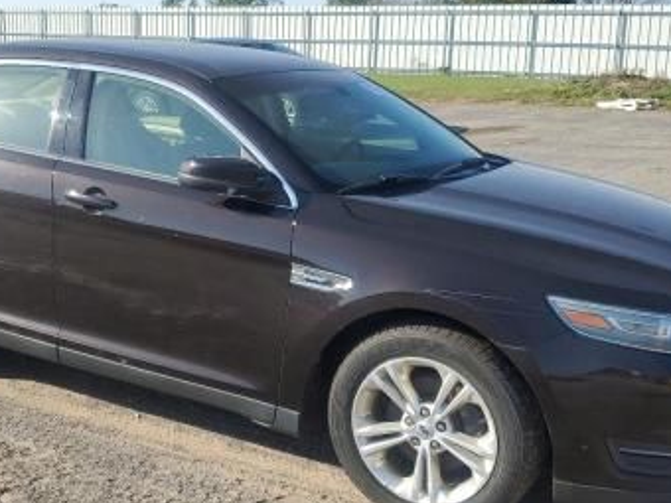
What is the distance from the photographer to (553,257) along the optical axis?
367 cm

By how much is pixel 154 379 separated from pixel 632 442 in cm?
188

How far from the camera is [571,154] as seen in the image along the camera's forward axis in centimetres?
1441

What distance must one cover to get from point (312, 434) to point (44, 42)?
2233mm

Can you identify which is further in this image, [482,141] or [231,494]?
[482,141]

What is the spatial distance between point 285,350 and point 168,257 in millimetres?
615

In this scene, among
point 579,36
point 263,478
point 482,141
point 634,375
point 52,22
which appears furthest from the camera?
point 52,22

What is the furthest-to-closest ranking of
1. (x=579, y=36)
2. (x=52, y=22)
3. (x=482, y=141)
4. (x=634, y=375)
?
(x=52, y=22)
(x=579, y=36)
(x=482, y=141)
(x=634, y=375)

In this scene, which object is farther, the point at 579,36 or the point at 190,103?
the point at 579,36

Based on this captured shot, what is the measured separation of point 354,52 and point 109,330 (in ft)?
106

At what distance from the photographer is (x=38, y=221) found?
4.53 m

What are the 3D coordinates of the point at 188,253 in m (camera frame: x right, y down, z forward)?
(-0.57, 0.01, 4.13)

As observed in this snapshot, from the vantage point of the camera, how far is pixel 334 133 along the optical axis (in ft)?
14.9

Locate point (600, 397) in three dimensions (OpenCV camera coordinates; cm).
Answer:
(85, 47, 349)

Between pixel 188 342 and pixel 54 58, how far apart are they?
1.53m

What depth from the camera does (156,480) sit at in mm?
4021

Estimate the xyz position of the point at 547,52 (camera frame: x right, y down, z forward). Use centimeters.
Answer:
(643, -604, 3320)

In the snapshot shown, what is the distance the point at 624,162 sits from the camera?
44.2 feet

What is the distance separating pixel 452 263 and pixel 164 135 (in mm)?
1397

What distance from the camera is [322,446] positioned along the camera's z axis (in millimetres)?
4481

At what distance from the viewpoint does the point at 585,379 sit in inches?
137

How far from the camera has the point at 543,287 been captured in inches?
141
